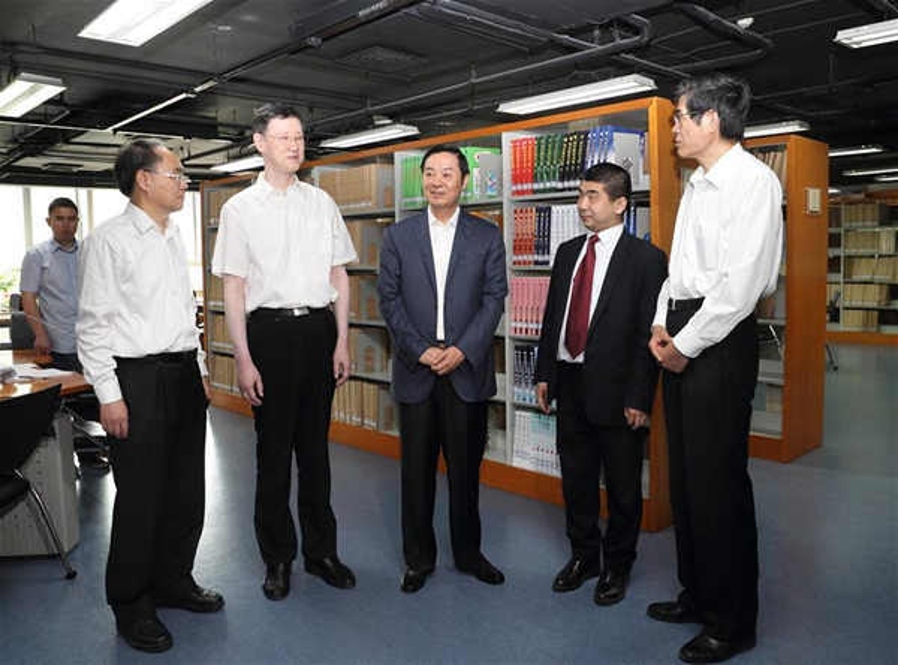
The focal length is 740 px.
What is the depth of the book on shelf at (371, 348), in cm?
568.4
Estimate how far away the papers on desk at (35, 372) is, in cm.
398.0
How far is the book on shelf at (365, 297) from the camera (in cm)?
565.2
